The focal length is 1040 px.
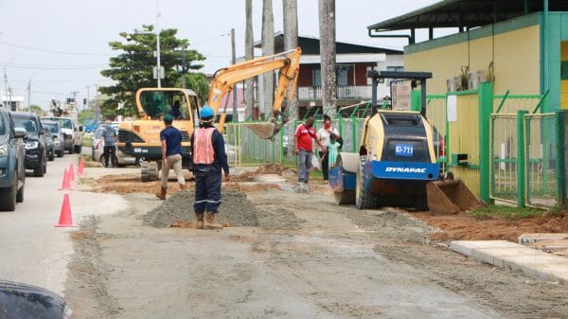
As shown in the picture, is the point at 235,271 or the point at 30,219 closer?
the point at 235,271

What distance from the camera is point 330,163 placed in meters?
27.2

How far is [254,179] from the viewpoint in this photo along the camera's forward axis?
30453 millimetres

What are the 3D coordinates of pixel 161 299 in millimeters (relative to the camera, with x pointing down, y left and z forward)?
(1315, 1151, 9789)

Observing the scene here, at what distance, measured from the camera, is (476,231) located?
50.2ft

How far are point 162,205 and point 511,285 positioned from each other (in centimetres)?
915

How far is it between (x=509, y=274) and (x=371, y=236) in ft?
13.4

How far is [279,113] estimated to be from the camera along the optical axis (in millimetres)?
31391

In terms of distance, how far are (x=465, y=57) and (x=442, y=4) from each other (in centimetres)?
326

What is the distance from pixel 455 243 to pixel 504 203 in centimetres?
630

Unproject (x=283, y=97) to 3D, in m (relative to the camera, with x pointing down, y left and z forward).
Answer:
(-1.90, 0.01, 31.77)

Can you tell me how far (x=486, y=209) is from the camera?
19.0 metres

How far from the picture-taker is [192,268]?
38.6ft

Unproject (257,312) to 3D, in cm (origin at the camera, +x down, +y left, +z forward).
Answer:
(133, 23, 902)

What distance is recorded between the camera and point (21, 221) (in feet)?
56.2

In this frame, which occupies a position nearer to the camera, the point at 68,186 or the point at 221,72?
the point at 68,186

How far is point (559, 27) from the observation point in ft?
92.9

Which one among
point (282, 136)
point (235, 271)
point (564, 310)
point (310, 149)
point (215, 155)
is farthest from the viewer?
point (282, 136)

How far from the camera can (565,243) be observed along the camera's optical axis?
44.3 feet

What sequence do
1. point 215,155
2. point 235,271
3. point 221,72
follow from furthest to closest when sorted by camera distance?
1. point 221,72
2. point 215,155
3. point 235,271

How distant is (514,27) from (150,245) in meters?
19.2

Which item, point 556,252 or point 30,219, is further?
point 30,219

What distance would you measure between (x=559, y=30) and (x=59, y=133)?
27795 mm
